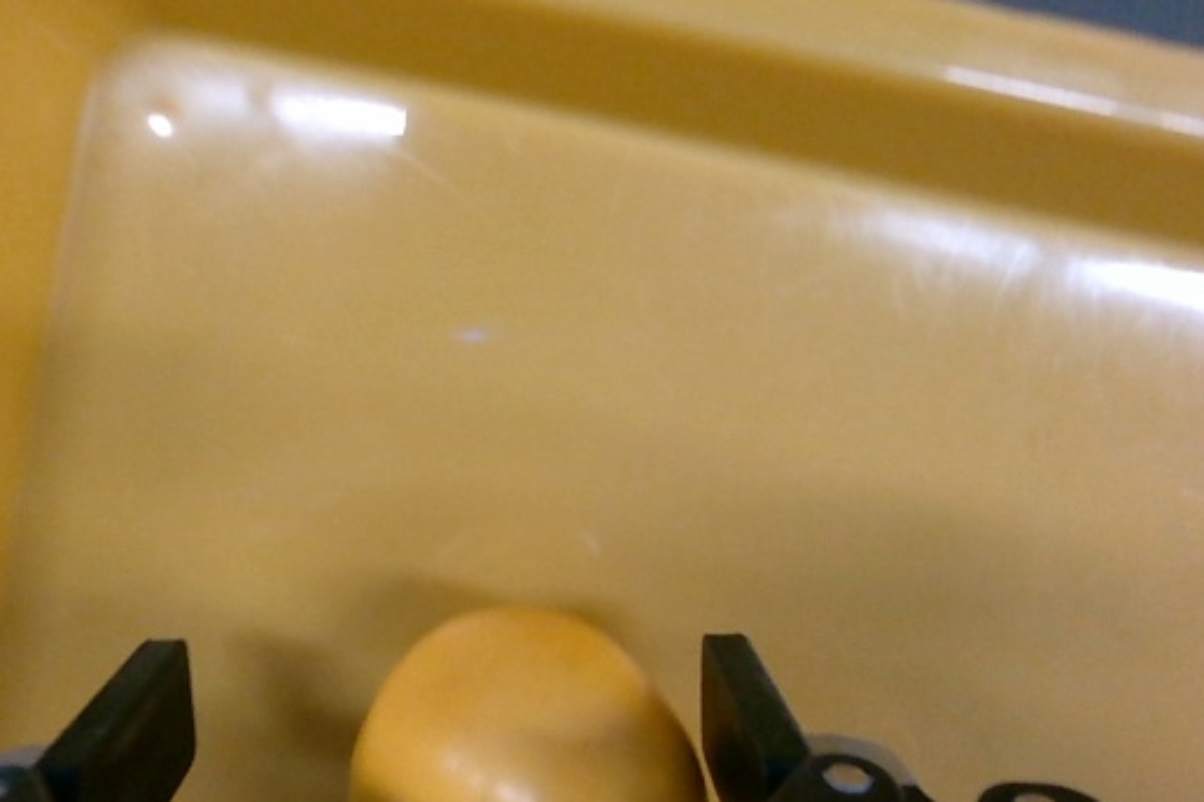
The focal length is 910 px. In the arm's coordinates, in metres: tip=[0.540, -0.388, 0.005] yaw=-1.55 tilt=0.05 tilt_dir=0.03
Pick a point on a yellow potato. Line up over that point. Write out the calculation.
Yellow potato: at (523, 758)
Spot straight below the gripper: (449, 698)
Offset right in the picture ≈ 0.013 m
Offset up in the picture ≈ 0.006 m, after correcting for the viewing angle (in raw pixels, the point is below the landing spot)
Picture right, in the arm's axes = (cos(yaw), sin(yaw)) = (cos(-1.55), sin(-1.55)) = (0.021, -1.000)
Picture up, in the arm's axes = (-sin(yaw), cos(yaw)) = (1.000, 0.021)
Move = offset right × picture right + offset up × picture up = 0.013 × (0.021, -1.000) + 0.006 × (1.000, 0.021) = (0.006, -0.013) m
New position = tip + move = (0.540, -0.388) + (0.006, -0.013) = (0.546, -0.401) m
Distance to move = √(0.006² + (-0.013)²) = 0.014 m
Already lined up (within 0.02 m)? 0.014 < 0.02, so yes
